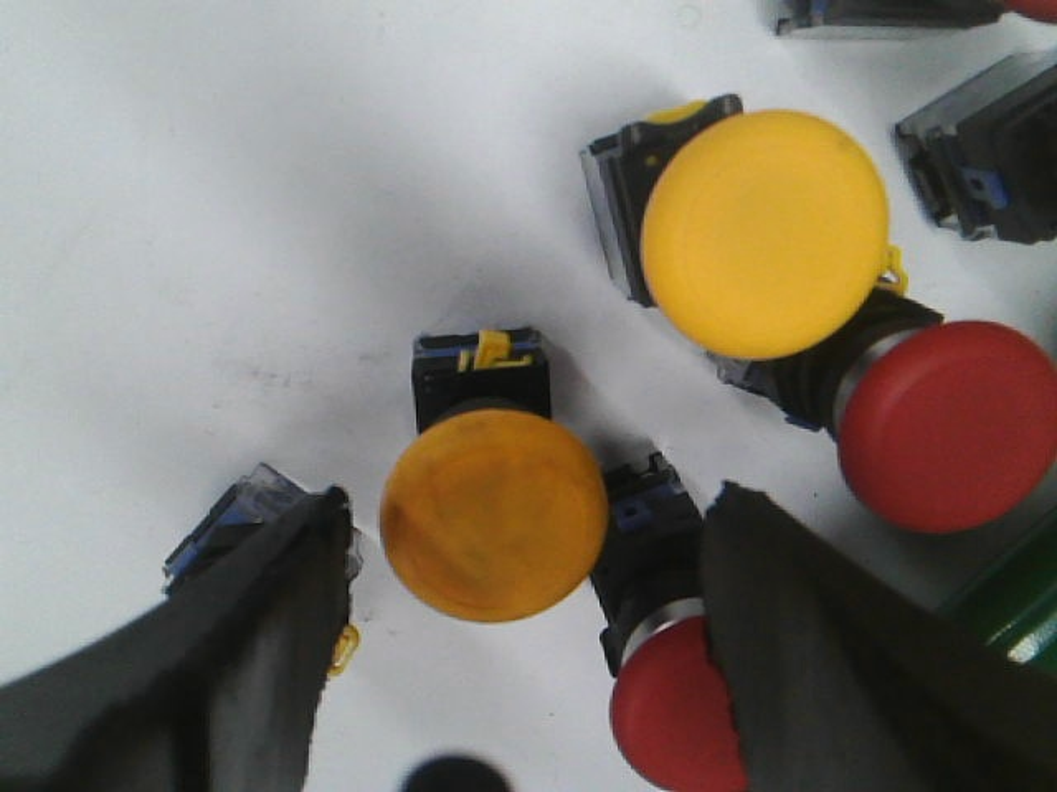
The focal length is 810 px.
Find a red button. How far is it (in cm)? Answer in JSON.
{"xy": [948, 428], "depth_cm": 13.5}
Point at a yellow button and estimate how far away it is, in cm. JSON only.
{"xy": [492, 502], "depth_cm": 13.1}
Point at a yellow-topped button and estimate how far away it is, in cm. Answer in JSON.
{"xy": [765, 223], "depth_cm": 12.3}
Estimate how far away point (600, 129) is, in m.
0.190
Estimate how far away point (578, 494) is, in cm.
13.3
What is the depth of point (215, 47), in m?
0.177
